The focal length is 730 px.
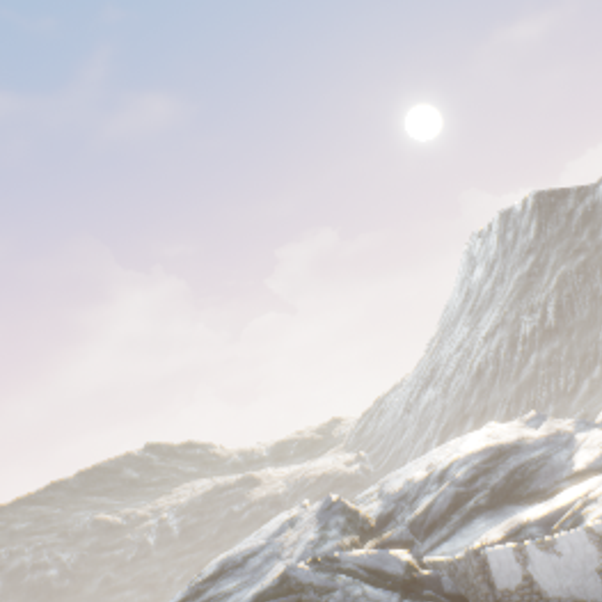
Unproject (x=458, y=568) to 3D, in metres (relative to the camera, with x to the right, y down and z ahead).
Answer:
(6.03, 9.64, 29.41)

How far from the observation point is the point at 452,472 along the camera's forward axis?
1591 inches

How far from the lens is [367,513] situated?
131 ft

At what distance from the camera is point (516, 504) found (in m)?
36.6

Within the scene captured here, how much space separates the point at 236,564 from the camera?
37624mm

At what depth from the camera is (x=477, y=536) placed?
33.7 m

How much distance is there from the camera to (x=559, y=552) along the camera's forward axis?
25.1 metres

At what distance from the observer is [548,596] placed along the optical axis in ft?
84.1

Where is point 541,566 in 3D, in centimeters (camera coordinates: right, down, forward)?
(800, 840, 2569)

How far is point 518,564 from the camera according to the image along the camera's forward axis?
86.7ft

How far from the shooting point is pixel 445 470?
40.7 meters
